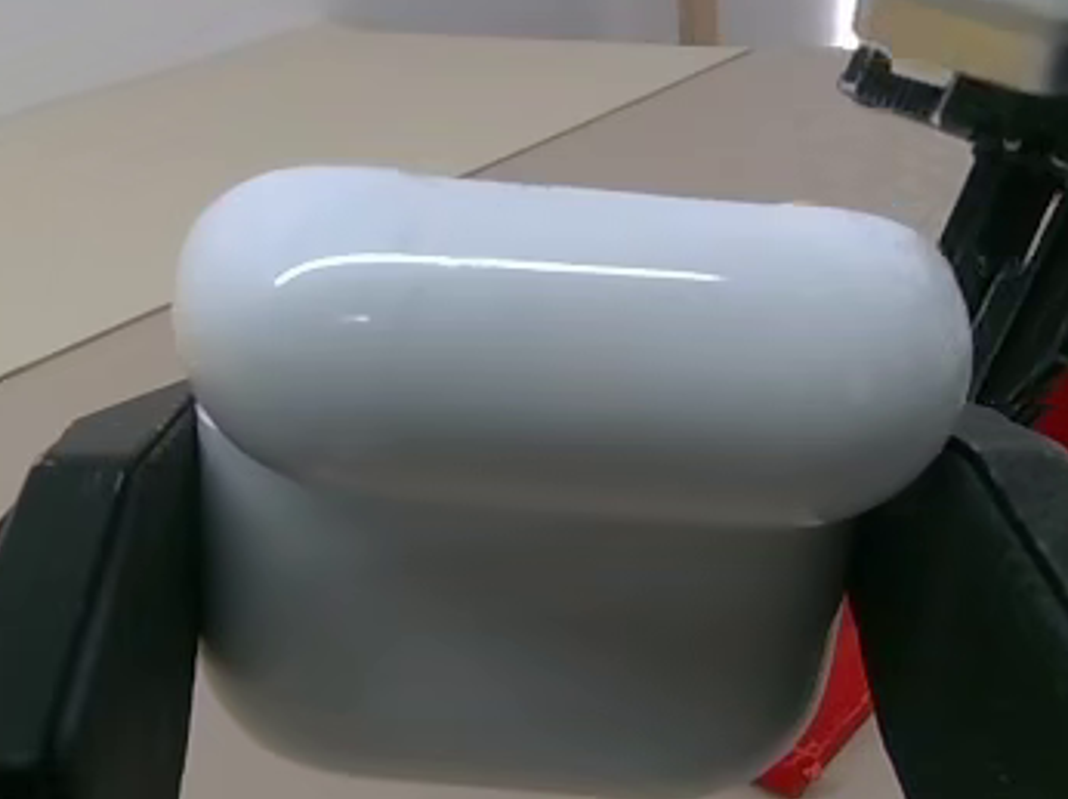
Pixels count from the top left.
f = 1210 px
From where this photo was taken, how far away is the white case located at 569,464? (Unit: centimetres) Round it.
approx. 8 centimetres

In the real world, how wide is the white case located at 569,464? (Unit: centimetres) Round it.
approx. 5 centimetres

